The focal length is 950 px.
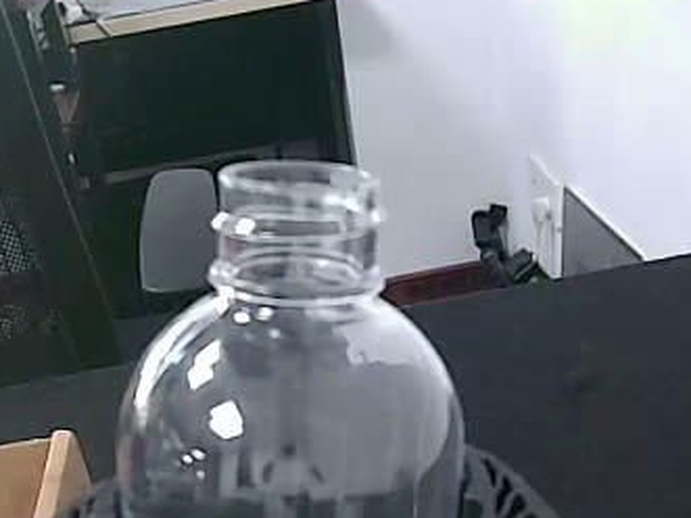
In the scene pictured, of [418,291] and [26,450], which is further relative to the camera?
[418,291]

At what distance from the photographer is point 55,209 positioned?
64.7 cm

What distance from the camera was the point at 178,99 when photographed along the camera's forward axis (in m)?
1.683

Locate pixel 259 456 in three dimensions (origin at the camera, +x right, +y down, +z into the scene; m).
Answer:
(-0.010, 0.022, 0.106)

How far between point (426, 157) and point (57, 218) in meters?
1.203

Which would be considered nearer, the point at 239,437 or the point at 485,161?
the point at 239,437

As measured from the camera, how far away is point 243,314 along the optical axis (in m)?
0.113

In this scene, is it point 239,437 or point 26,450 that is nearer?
point 239,437

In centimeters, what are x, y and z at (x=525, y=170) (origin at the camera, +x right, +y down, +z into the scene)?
(31.5, -15.5, 168.3)

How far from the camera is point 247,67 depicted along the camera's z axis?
168.1cm

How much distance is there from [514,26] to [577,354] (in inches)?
47.14

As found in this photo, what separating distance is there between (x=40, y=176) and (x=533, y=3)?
38.95 inches

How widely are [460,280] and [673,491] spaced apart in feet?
5.123

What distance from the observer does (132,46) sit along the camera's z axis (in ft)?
5.353

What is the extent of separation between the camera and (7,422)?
0.464 m

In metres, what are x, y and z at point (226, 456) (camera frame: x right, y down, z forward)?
(-0.014, 0.023, 0.106)

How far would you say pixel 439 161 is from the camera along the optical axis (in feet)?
5.883

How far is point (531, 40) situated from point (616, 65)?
0.947 ft

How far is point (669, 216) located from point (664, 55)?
19.8cm

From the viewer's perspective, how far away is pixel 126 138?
1.699 m

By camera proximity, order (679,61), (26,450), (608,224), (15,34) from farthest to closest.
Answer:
(608,224), (679,61), (15,34), (26,450)

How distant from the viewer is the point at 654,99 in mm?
1136

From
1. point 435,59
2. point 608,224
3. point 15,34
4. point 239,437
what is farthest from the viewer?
point 435,59
